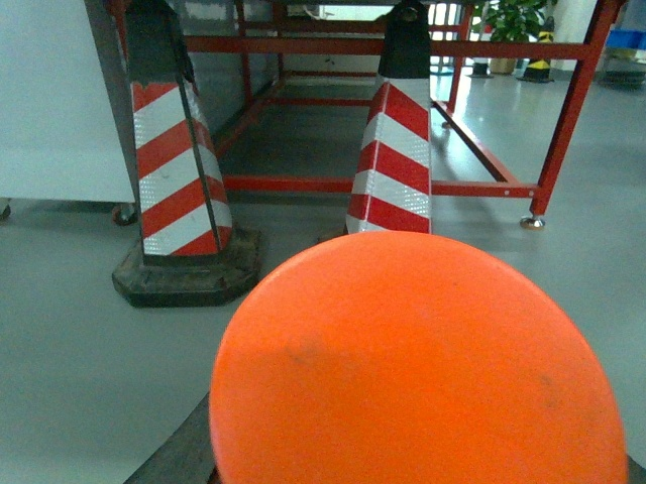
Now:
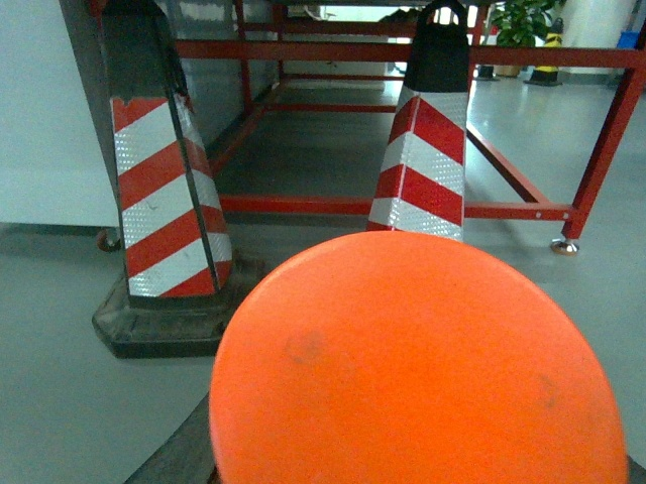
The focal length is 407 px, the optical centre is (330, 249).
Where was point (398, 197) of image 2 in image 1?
[373, 168]
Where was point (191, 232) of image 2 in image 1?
[197, 198]
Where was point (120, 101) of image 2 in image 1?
[139, 85]
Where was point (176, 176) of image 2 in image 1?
[184, 150]
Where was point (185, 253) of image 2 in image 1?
[192, 217]
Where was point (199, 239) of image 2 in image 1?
[204, 204]
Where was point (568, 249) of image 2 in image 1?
[536, 224]
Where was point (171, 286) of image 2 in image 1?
[179, 246]
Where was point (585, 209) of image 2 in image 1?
[549, 187]
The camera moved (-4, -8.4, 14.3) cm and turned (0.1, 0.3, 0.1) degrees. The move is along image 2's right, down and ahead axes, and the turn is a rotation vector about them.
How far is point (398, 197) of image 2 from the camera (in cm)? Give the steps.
Match in image 1: (373, 168)
Lens distortion: small
Without the rotation = (373, 168) rotated by (-0.1, -0.3, -0.1) degrees = (371, 169)
Disparity in y = 169 - 197 = -28 px
Pixels from centre = 169 - 249 = -80 px
Depth = (focal length * move down - pixels from centre * move ahead) / disparity = (407 * (-8.4) - (-80) * 14.3) / (-28) = (-3418.8 - (-1144)) / (-28) = -2274.8 / (-28) = 81.2 cm
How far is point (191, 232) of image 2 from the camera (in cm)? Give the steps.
Match in image 1: (197, 198)
Lens distortion: small
Without the rotation = (197, 198) rotated by (-0.1, -0.3, -0.1) degrees = (195, 199)
Disparity in y = 199 - 232 = -33 px
Pixels from centre = 199 - 249 = -50 px
Depth = (focal length * move down - pixels from centre * move ahead) / disparity = (407 * (-8.4) - (-50) * 14.3) / (-33) = (-3418.8 - (-715)) / (-33) = -2703.8 / (-33) = 81.9 cm
